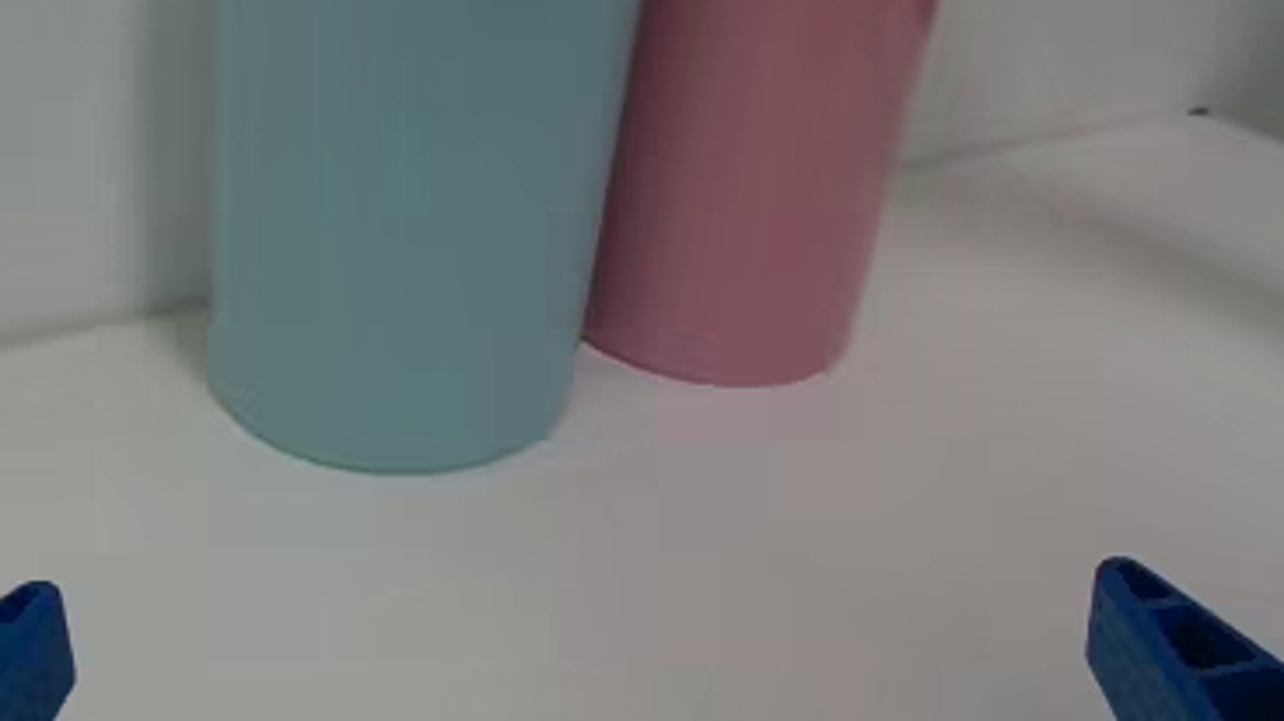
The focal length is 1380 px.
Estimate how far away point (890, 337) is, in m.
0.640
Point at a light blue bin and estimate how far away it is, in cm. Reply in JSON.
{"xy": [421, 82], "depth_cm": 42.9}
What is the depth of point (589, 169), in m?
0.483
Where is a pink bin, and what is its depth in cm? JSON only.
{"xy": [781, 33], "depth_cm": 51.3}
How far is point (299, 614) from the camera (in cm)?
41.7
